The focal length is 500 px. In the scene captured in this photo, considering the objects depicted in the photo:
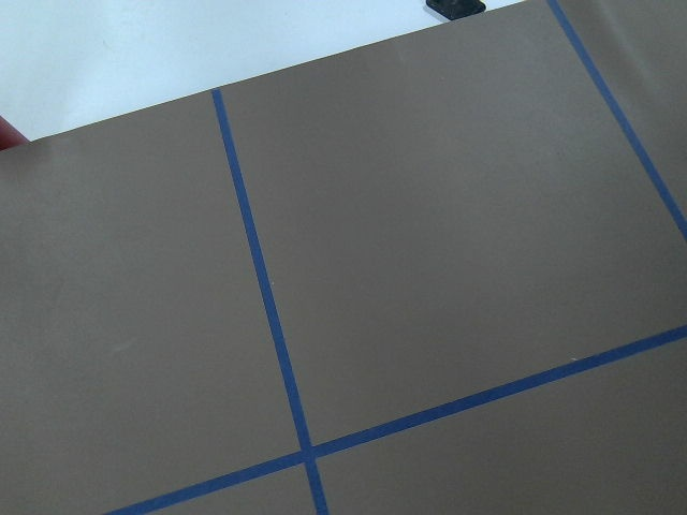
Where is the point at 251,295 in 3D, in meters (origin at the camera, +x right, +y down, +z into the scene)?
(-0.089, 0.035, 0.482)

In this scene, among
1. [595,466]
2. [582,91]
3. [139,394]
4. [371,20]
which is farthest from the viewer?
[371,20]

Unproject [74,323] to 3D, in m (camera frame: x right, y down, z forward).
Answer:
(-0.261, 0.062, 0.483)

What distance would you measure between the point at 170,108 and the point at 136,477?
37.8 centimetres

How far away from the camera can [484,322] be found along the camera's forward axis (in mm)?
463

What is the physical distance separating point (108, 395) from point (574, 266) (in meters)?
0.453

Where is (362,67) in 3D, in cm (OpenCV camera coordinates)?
(2.1, -21.6, 55.8)

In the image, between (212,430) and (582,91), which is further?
(582,91)

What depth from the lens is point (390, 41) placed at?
1.863 feet

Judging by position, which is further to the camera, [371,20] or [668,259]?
[371,20]

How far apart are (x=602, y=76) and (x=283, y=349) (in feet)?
1.461

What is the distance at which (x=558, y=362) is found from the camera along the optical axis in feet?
1.471

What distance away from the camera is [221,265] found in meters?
0.494

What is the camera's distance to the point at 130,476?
0.436m

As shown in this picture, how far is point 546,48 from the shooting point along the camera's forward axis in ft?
1.816

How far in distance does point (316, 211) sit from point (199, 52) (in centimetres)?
35.7

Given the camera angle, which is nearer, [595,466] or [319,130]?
[595,466]

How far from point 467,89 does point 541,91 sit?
3.10 inches

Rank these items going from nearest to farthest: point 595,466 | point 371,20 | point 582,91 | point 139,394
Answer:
point 595,466, point 139,394, point 582,91, point 371,20

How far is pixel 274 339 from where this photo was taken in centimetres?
46.7

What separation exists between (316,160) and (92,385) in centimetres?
30.8

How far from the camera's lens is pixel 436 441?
1.420 feet

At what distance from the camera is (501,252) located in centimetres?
48.3
